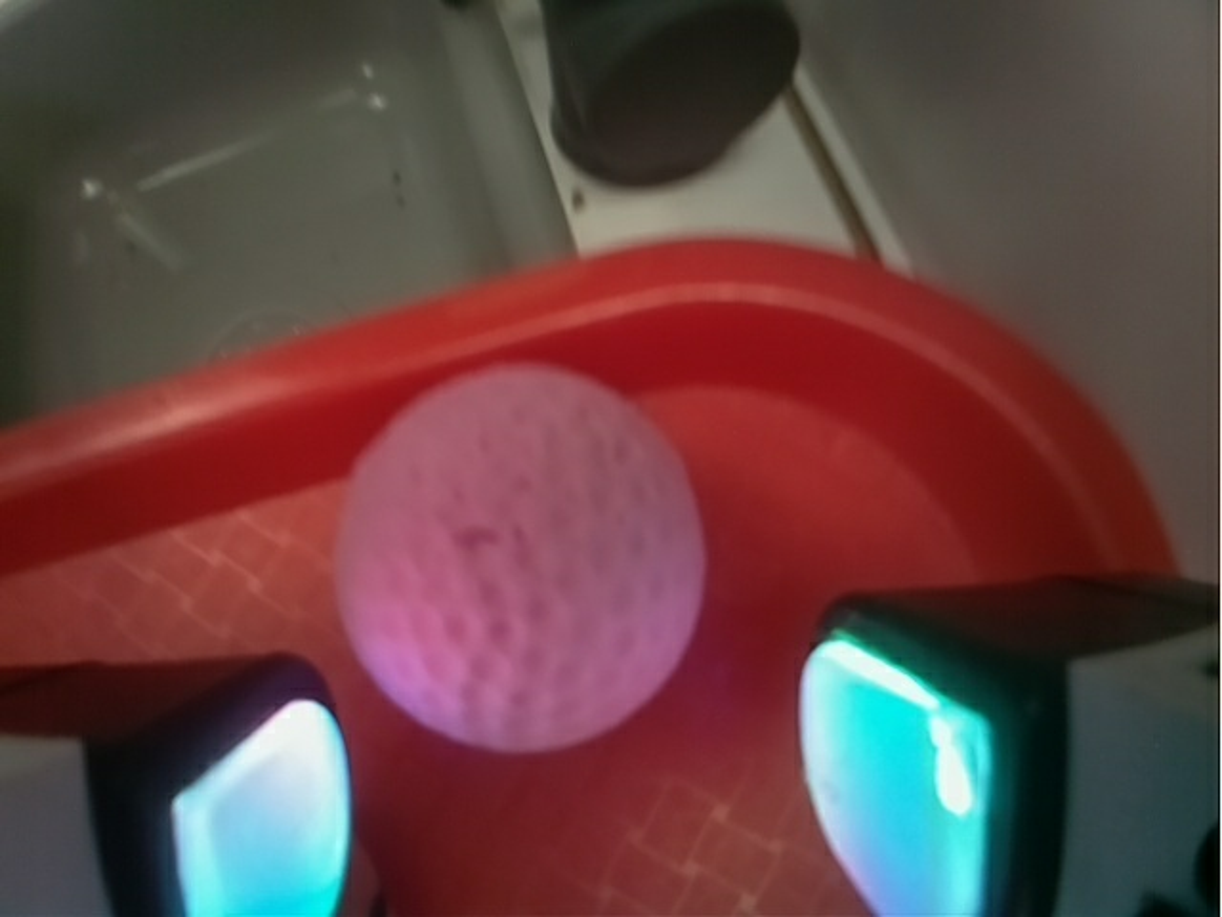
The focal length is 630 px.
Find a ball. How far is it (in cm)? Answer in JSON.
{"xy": [520, 553], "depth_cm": 5.4}
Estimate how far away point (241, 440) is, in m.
0.085
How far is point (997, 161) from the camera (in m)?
0.094
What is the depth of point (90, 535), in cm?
9.1
